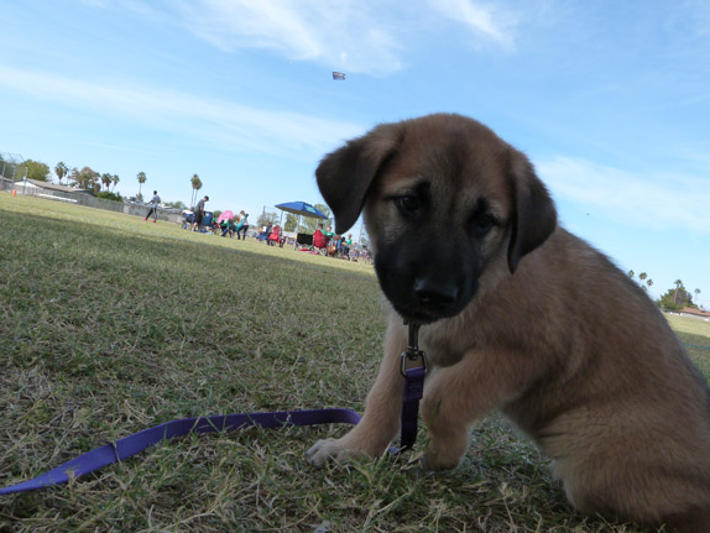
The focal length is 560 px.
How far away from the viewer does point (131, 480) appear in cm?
179

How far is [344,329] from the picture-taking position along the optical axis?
507 centimetres

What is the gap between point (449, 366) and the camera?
2396 millimetres

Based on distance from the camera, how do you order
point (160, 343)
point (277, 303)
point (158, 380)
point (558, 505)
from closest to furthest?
point (558, 505), point (158, 380), point (160, 343), point (277, 303)

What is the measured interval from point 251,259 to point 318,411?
9.92m

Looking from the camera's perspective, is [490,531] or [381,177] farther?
[381,177]

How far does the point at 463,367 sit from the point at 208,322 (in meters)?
2.37

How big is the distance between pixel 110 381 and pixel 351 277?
10.9 metres

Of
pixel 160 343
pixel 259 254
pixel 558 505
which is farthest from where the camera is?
pixel 259 254

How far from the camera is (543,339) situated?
87.4 inches

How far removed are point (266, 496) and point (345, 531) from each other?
30 centimetres

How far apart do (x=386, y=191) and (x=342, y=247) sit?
36906 millimetres

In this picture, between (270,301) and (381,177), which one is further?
(270,301)

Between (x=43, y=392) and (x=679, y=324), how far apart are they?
30.9 m

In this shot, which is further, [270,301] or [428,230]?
[270,301]

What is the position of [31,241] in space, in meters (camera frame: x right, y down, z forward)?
(-3.54, -0.27, 6.24)

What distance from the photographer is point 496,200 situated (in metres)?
2.36

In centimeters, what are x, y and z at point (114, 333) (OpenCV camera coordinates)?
(-140, 39, 331)

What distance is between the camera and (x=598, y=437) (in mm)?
2155

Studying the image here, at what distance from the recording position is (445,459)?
229 cm

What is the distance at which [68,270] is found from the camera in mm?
4830

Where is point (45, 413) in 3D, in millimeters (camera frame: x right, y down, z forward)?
(-1178, 560, 2179)

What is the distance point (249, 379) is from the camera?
10.2ft
